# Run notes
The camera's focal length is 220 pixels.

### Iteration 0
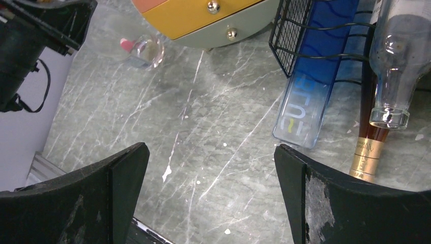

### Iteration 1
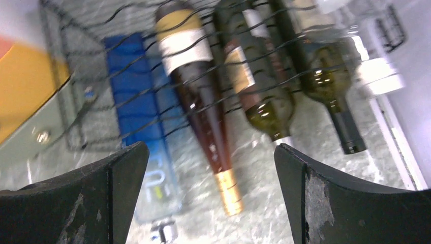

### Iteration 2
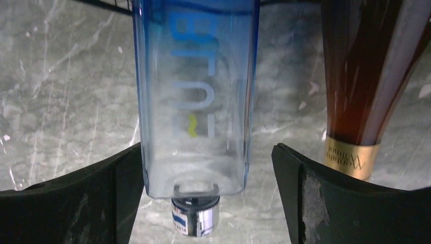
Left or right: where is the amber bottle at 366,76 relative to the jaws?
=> right
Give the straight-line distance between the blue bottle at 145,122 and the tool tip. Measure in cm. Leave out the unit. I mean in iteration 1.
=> 19.4
